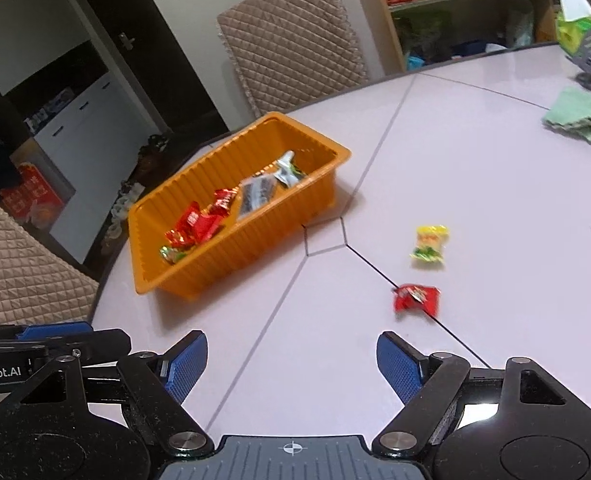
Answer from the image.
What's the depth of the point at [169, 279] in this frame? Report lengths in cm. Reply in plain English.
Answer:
From the lens, the point at [169, 279] is about 36.5 cm away.
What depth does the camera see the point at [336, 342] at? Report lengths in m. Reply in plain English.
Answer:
Relative to the camera, the point at [336, 342] sits at a depth of 0.304 m.
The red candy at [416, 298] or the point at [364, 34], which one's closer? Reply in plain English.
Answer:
For the point at [364, 34] versus the red candy at [416, 298], closer to the camera is the red candy at [416, 298].
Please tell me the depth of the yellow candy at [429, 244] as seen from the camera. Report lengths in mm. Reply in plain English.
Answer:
Relative to the camera, the yellow candy at [429, 244] sits at a depth of 318 mm.
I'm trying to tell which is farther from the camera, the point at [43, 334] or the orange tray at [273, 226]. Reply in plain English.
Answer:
Between the point at [43, 334] and the orange tray at [273, 226], the more distant from the lens is the orange tray at [273, 226].
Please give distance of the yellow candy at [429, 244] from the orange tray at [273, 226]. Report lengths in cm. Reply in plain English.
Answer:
The yellow candy at [429, 244] and the orange tray at [273, 226] sit about 16.9 cm from each other.
